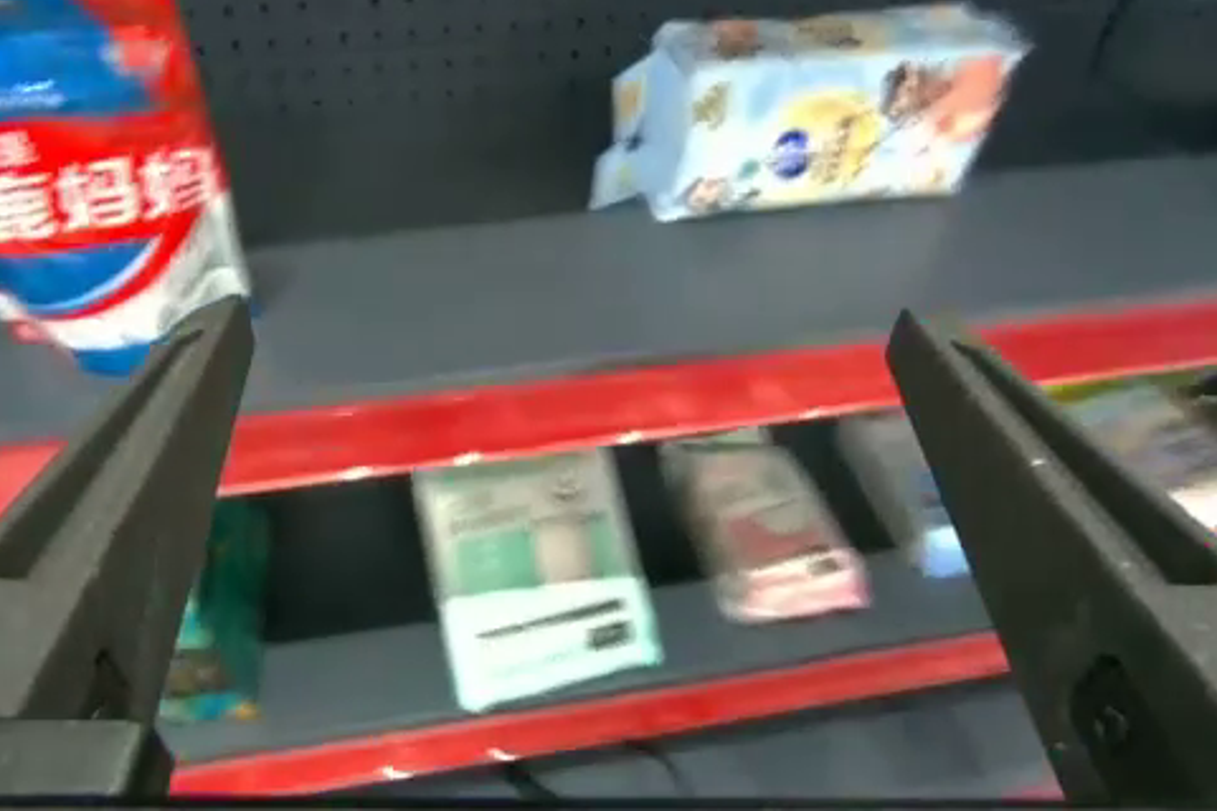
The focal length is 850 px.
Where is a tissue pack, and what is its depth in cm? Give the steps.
Pixel: (817, 107)
Opposite edges: (612, 125), (1001, 99)
Apparent size = sqrt((1001 - 612)^2 + (125 - 99)^2) = 390 px
Physical size: about 23.7 cm
Depth = focal length * physical size / apparent size = 850 * 23.7 / 390 = 51.7 cm
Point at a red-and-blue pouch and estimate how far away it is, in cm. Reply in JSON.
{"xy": [36, 166], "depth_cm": 35.8}
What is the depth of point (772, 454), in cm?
85.6
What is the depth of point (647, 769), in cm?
104.0
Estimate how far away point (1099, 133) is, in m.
0.596
